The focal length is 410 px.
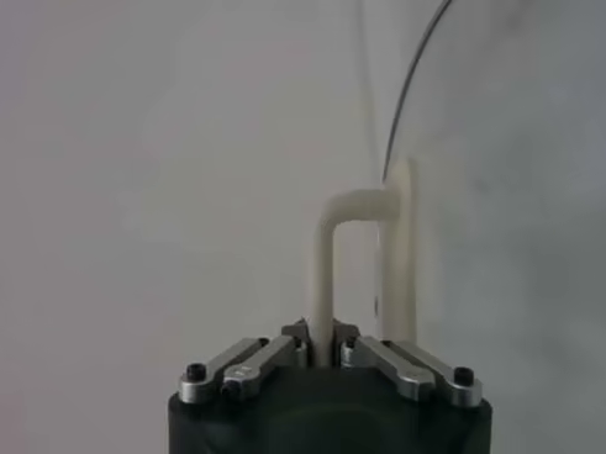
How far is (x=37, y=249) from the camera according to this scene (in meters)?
0.530

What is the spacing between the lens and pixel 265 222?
0.561 metres

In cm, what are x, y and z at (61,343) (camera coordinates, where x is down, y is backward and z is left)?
(15.3, -52.9, 31.8)

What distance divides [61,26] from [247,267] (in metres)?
0.409

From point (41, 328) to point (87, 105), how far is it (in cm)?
30.1

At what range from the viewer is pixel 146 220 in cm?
54.4

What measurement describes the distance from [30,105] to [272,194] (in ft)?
1.118

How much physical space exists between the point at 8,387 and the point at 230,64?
51.8 cm

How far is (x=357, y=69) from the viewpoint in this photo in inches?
22.52

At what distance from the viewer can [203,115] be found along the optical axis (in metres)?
0.555

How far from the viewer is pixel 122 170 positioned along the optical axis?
21.37 inches

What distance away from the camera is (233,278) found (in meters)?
0.555

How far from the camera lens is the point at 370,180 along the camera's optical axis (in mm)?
578

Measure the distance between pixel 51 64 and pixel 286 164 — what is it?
1.119 feet

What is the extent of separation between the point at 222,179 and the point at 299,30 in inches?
9.30

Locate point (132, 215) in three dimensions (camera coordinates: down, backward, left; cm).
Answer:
(-1.6, -54.3, 22.8)

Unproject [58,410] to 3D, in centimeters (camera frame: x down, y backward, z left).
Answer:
(24.0, -52.6, 32.1)

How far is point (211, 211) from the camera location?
0.553 m
